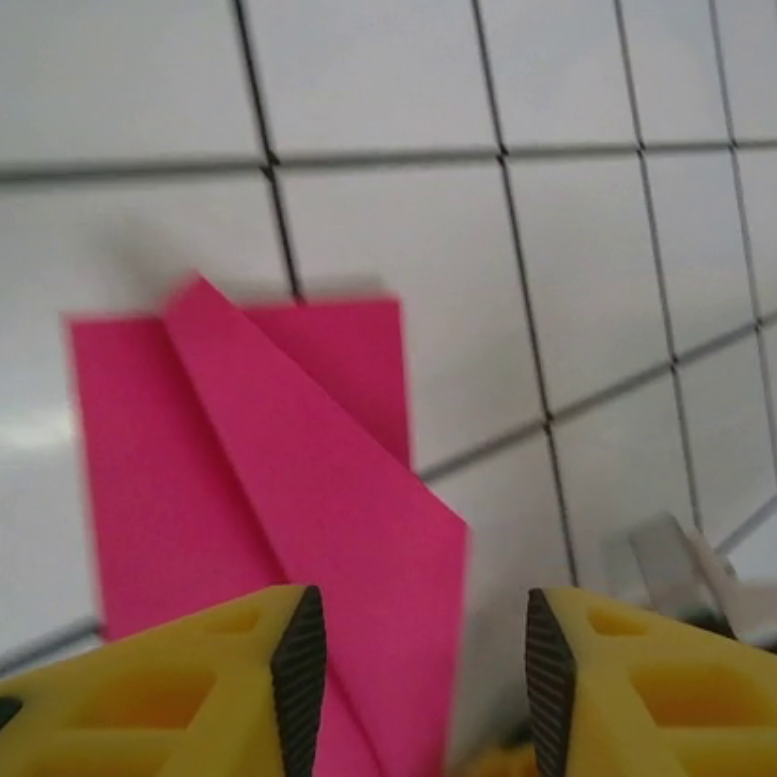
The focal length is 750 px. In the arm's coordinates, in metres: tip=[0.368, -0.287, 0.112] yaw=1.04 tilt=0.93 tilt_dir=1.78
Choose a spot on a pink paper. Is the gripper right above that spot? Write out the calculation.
Pink paper: at (353, 524)
Spot straight below the gripper: (106, 537)
Error right in the picture ≈ 0.062 m
Error up in the picture ≈ -0.002 m
Picture right, in the arm's axes = (cos(yaw), sin(yaw)) = (cos(1.04), sin(1.04)) = (0.506, 0.862)
Picture up, in the arm's axes = (-sin(yaw), cos(yaw)) = (-0.862, 0.506)
Move = error right × picture right + error up × picture up = 0.062 × (0.506, 0.862) + (-0.002) × (-0.862, 0.506) = (0.033, 0.052) m
Goal = tip + move = (0.368, -0.287) + (0.033, 0.052) = (0.401, -0.235) m
Length of the move = √(0.033² + 0.052²) = 0.062 m
Lined up (within 0.02 m)? 0.062 ≥ 0.02, so no
